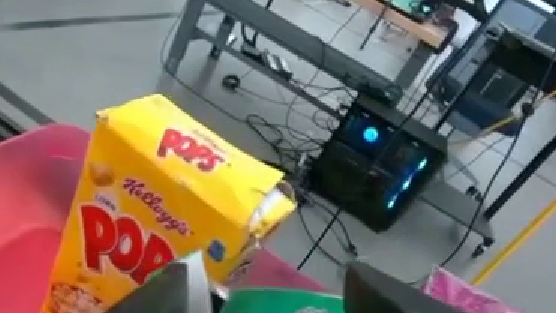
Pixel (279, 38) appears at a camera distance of two hundred fifty-two centimetres.
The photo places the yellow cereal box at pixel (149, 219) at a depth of eighteen centimetres.
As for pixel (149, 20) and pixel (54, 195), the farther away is pixel (149, 20).
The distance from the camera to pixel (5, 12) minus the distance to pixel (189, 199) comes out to two hundred twenty-nine centimetres.
